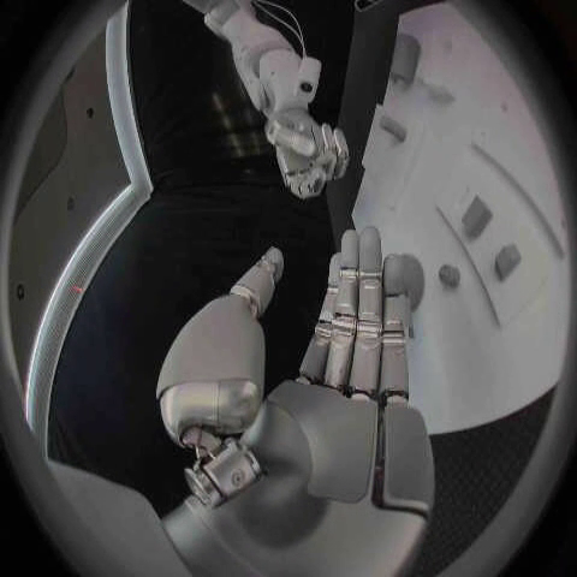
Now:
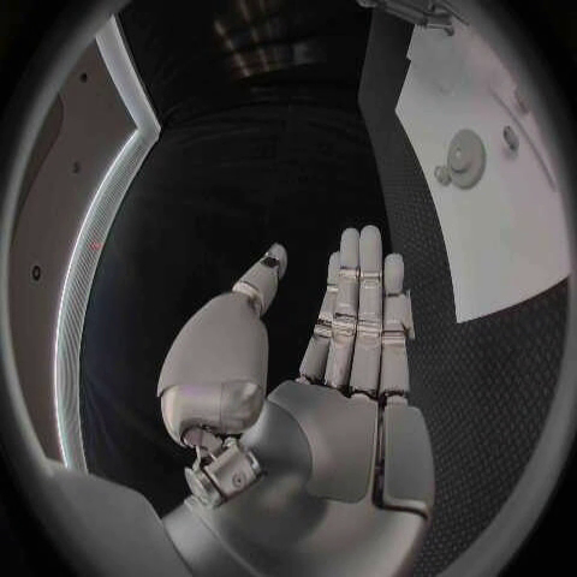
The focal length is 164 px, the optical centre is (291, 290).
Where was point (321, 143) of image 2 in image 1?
[296, 228]
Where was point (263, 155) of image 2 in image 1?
[242, 238]
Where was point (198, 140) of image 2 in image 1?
[185, 211]
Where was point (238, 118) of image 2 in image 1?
[223, 195]
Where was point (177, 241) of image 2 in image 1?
[156, 311]
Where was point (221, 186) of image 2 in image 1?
[202, 265]
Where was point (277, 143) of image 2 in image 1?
[255, 226]
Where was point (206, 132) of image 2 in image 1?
[193, 205]
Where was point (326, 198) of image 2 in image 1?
[298, 285]
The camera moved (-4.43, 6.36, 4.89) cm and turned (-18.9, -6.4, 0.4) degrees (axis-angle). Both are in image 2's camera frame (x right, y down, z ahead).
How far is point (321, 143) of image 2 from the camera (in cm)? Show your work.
Match in image 1: (296, 228)
Lens distortion: too large to triangulate
Depth by eye ~ 86.8 cm
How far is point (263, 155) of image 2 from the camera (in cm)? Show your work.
Match in image 1: (242, 238)
Lens distortion: too large to triangulate
Depth by eye ~ 87.7 cm
